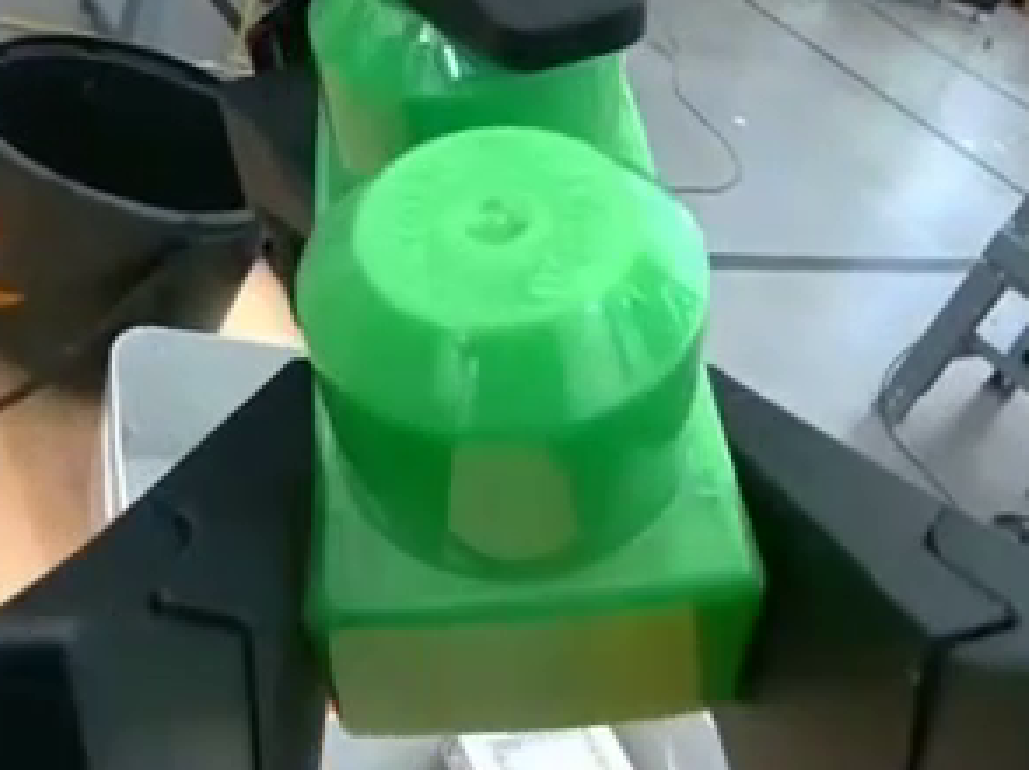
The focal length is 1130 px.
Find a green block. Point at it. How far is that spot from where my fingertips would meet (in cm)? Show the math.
Where the fingertips would meet: at (510, 410), depth ≈ 10.9 cm
Green block: at (540, 561), depth ≈ 7.3 cm
Forward = object depth - fingertip depth = 7.3 - 10.9 = -3.6 cm
Right of the fingertips ≈ -0.1 cm
Down from the fingertips ≈ 0.4 cm
Straight-line distance = sqrt(forward^2 + right^2 + down^2) = sqrt((-3.6)^2 + (-0.1)^2 + 0.4^2) = 3.6 cm
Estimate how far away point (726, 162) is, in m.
3.849
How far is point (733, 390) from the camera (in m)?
0.096
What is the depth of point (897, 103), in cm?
520.4
